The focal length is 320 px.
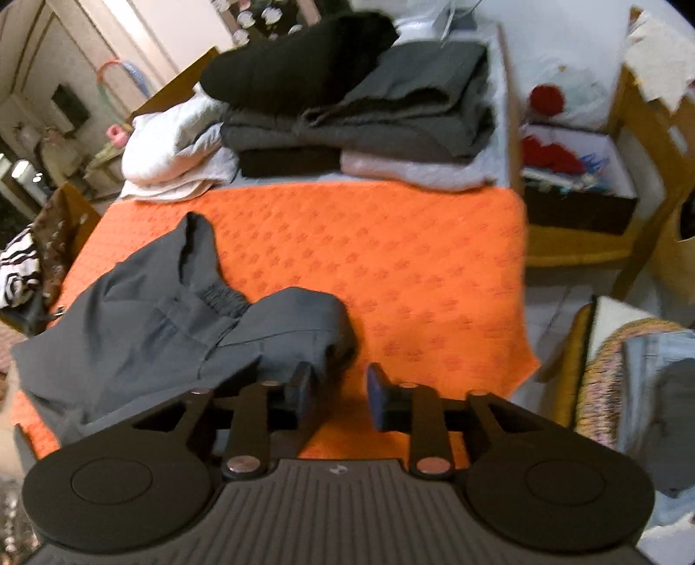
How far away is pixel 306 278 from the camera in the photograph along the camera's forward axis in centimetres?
28.4

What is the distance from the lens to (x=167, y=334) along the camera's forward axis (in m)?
0.261

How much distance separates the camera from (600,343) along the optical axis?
437 millimetres

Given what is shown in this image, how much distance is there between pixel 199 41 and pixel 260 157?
3.276 ft

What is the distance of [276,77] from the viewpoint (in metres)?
0.256

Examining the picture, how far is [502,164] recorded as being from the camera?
254 mm

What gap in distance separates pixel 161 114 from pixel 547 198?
0.755m

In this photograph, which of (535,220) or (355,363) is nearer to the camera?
(355,363)

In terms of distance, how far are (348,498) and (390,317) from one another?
194 mm

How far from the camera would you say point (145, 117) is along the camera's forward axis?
475 millimetres

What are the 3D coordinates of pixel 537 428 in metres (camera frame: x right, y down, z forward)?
(0.049, 0.033, 0.064)

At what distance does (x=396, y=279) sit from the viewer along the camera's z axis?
251mm

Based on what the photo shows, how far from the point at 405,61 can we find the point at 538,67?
2.196 feet

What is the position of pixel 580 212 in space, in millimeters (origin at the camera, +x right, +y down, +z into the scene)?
(501, -167, 523)

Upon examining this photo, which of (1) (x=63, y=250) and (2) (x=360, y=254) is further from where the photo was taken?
(1) (x=63, y=250)

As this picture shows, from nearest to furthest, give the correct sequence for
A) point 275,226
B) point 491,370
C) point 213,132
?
point 491,370 < point 275,226 < point 213,132

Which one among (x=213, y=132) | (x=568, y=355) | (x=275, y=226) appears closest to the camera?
(x=275, y=226)

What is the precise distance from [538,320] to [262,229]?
94.4 cm

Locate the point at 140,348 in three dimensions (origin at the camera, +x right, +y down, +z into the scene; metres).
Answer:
(-0.184, 0.051, 0.256)

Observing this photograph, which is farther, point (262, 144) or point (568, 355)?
point (568, 355)

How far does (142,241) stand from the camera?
444mm

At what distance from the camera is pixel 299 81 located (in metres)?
0.248

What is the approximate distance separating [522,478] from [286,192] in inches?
14.34
